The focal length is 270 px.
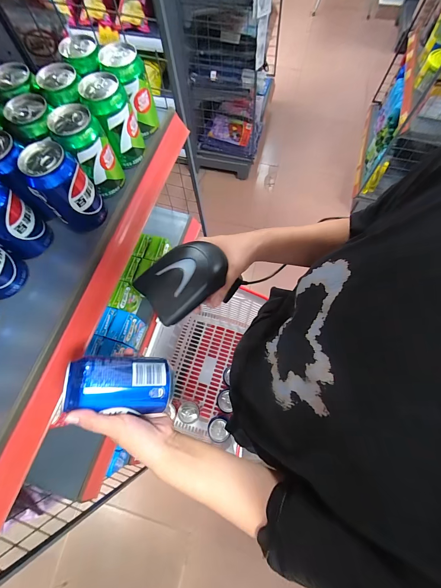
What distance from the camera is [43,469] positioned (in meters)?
0.626

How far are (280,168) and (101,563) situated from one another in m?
2.341

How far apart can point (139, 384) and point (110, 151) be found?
1.049ft

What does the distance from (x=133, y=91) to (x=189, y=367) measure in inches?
28.75

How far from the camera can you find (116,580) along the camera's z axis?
45.07 inches

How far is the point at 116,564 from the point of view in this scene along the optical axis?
1.177 m

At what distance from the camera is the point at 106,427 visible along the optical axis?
279 mm

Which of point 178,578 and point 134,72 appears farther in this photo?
point 178,578

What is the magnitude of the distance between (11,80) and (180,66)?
1152 mm

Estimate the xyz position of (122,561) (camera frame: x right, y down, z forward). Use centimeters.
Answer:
(-42.8, 116.5, 118.5)

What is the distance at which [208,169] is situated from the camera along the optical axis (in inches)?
70.00

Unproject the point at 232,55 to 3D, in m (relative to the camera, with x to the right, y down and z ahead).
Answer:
(0.058, -1.125, 1.284)

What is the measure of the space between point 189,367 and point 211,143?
1.376 meters

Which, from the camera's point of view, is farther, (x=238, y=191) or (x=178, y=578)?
(x=238, y=191)

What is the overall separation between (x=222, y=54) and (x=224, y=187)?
69.1 cm

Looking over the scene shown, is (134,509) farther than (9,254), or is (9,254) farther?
(134,509)

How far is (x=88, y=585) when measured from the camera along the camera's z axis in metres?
1.125

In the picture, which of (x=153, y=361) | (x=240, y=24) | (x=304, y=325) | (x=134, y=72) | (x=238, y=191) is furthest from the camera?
(x=238, y=191)

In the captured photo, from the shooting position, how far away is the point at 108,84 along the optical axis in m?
0.362

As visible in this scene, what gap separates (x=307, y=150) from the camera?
189.8 cm

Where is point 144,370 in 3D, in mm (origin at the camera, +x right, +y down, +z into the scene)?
(-87, 87, 310)

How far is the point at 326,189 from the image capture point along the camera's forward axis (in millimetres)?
1827

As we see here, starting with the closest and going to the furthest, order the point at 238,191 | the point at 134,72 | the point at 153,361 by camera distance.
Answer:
the point at 153,361
the point at 134,72
the point at 238,191
